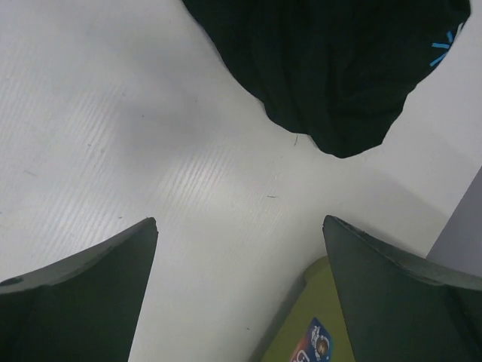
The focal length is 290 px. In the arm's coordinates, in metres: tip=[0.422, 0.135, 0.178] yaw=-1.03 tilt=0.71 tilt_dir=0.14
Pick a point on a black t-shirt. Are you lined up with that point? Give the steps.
Black t-shirt: at (339, 67)
Where the gripper would land if lowered vertically: (190, 167)
Gap right in the image ≈ 0.136 m
Gap up in the image ≈ 0.093 m
Image right, in the arm's axes = (cos(yaw), sin(yaw)) = (cos(-1.03), sin(-1.03)) = (0.515, -0.857)
Image up, in the arm's axes = (-sin(yaw), cos(yaw)) = (0.857, 0.515)
Move = gap right * image right + gap up * image up = 0.136 * (0.515, -0.857) + 0.093 * (0.857, 0.515) = (0.150, -0.069) m
Goal = tip + move = (0.422, 0.135) + (0.150, -0.069) = (0.572, 0.066) m
Distance to move = sqrt(0.150^2 + (-0.069)^2) = 0.165 m
Lined up (within 0.02 m)? 0.165 >= 0.02, so no
